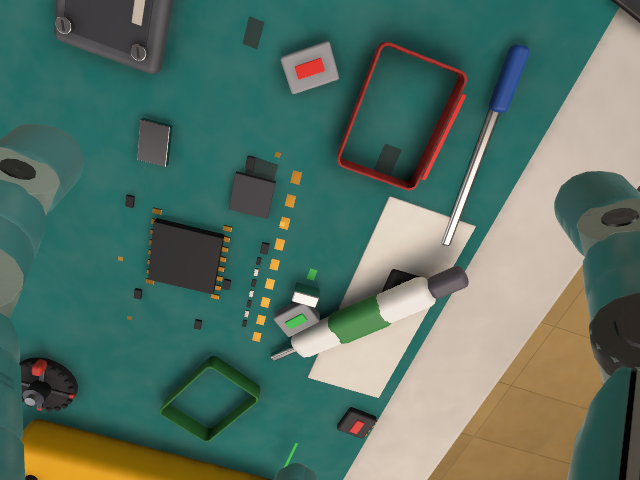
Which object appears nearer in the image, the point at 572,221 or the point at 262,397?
the point at 572,221

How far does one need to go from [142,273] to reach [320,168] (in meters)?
0.291

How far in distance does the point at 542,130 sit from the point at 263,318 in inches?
17.16

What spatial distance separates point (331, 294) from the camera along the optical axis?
60.6 cm

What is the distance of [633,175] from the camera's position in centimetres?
52.5

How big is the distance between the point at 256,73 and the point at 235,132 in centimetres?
7.2

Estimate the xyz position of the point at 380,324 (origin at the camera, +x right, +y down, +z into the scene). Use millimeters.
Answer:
(81, 113, 575)

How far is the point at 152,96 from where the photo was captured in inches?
19.49

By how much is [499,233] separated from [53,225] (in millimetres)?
588

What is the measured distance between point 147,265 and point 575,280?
1.394 m

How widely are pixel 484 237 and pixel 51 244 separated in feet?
1.897

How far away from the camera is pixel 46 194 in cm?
9.1

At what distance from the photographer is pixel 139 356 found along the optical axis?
26.27 inches

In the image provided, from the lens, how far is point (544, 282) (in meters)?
0.594

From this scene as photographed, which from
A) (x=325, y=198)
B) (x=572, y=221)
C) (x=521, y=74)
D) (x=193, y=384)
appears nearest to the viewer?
(x=572, y=221)

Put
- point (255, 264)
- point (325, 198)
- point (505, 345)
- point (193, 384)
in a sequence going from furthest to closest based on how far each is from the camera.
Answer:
1. point (193, 384)
2. point (505, 345)
3. point (255, 264)
4. point (325, 198)

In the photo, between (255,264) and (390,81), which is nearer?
(390,81)

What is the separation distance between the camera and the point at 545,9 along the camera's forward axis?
1.460 feet

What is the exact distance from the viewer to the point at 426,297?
547 mm

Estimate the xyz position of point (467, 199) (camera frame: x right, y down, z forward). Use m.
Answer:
(0.182, -0.050, 0.534)

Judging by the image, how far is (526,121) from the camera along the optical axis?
49.5 centimetres

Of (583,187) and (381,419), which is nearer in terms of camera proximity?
(583,187)

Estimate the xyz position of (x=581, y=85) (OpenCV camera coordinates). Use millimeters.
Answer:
(292, -172, 482)
